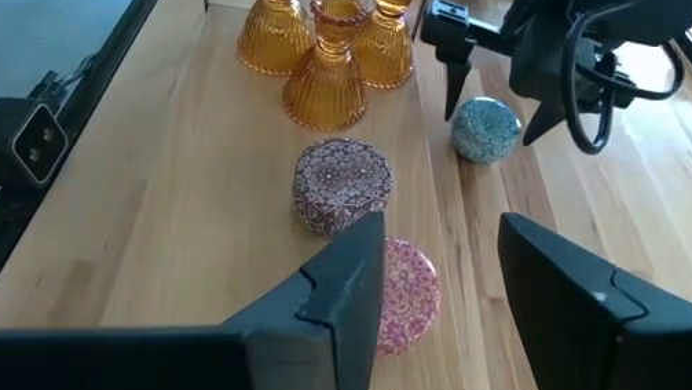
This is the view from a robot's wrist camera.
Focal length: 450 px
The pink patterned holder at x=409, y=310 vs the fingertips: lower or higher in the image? Lower
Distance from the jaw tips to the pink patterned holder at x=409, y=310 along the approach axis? 9.6 cm
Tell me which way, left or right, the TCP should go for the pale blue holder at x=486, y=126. Right
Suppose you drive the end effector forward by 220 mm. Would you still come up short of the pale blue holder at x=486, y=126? Yes
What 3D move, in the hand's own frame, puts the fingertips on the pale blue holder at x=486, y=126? Right by 6.1 cm / down by 6.6 cm / forward by 29.6 cm
